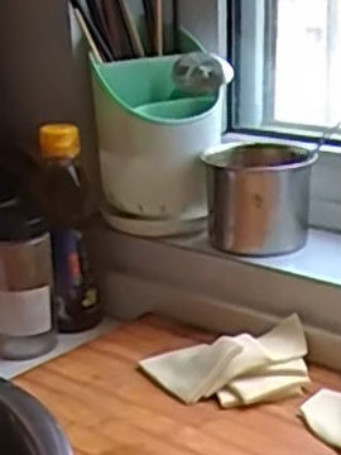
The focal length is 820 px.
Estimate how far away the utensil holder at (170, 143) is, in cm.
73.9
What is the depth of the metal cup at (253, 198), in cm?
71.8
